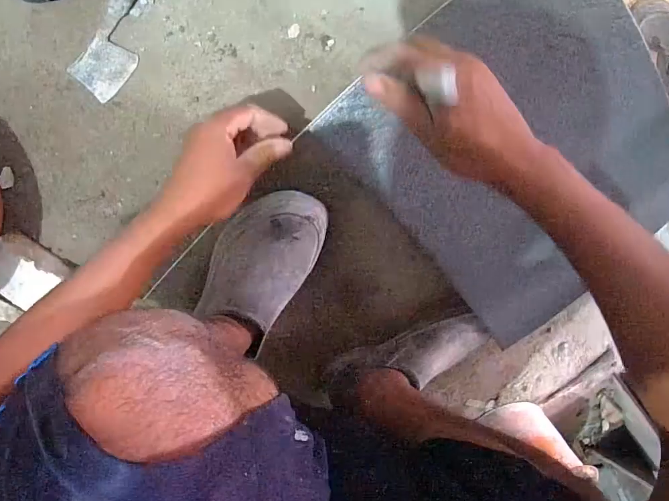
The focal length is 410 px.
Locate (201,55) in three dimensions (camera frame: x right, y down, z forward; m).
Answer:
(-0.127, -0.209, 0.381)

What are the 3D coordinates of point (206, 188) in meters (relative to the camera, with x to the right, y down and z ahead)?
(-0.096, -0.049, 0.302)

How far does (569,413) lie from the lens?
2.334 ft

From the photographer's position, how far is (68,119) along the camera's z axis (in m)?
0.394

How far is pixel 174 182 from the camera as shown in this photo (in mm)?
304

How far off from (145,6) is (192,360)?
0.387 m

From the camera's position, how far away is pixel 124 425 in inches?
3.89

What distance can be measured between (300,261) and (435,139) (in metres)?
0.236

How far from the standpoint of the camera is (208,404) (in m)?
0.123

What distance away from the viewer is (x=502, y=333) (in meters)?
0.521

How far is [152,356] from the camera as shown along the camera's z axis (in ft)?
0.428

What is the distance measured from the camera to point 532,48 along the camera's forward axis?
34.5 cm

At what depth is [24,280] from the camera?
1.452ft

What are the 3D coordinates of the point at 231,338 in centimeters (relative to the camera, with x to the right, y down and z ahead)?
(-11.8, 10.2, 46.0)
